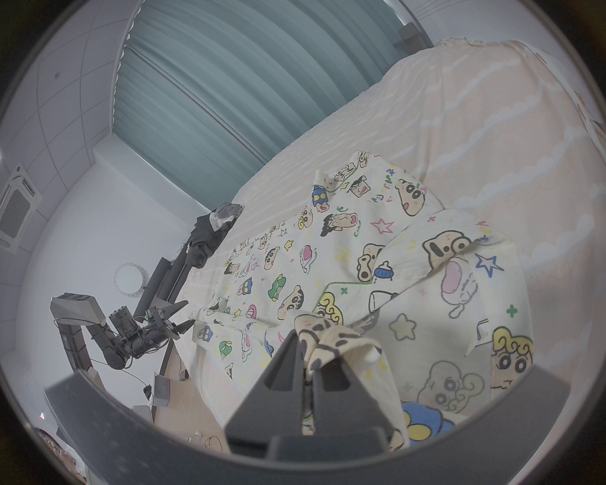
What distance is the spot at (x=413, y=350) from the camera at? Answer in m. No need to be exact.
0.10 meters
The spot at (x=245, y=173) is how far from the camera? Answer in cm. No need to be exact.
183 centimeters
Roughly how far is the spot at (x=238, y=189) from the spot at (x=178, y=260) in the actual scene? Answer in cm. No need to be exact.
139 centimeters
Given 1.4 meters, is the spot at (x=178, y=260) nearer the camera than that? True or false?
False
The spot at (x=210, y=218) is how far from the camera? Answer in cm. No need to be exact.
81 centimeters
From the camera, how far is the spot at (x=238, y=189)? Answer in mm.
2070 millimeters
